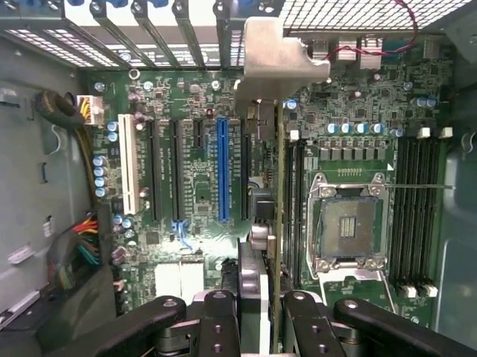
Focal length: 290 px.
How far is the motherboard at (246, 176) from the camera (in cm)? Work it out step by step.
True size: about 30.8 cm
Edges: (94, 169), (437, 186)
Apparent size = sqrt((437 - 94)^2 + (186 - 169)^2) = 343 px
Depth = focal length * true size / apparent size = 290 * 30.8 / 343 = 26.0 cm
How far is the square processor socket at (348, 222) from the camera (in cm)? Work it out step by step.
True size: about 5.7 cm
Edges: (348, 198), (348, 257)
Apparent size = 257 - 198 = 59 px
Depth = focal length * true size / apparent size = 290 * 5.7 / 59 = 28.0 cm
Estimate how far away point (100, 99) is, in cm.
24.9
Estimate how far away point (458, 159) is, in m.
0.26
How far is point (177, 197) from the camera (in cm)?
26.5
